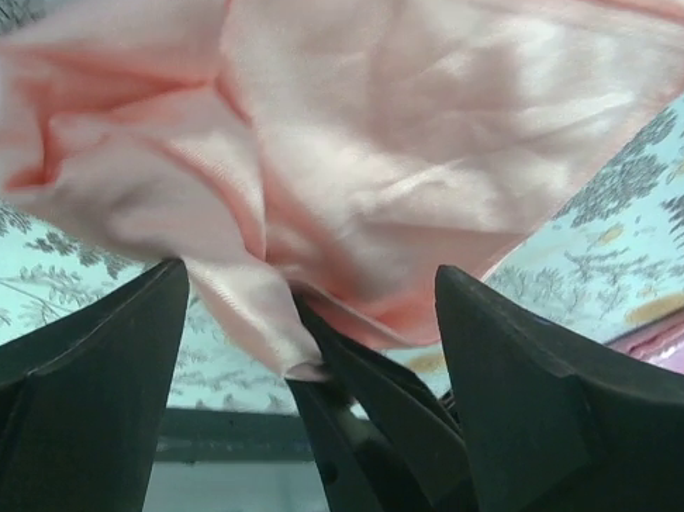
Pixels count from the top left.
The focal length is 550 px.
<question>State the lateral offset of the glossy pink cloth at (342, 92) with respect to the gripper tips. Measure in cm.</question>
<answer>About 1.0 centimeters to the right.</answer>
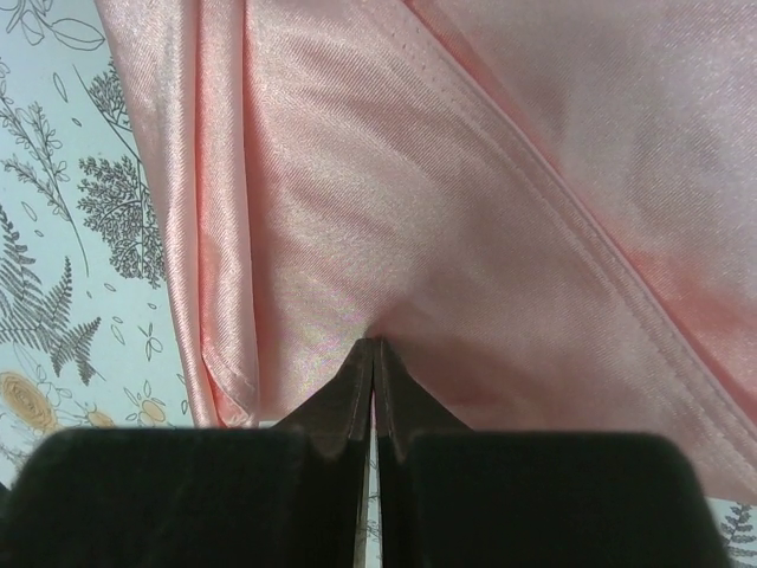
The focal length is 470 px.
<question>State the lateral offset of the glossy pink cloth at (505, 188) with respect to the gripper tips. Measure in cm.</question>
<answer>About 3.3 centimeters to the right.</answer>
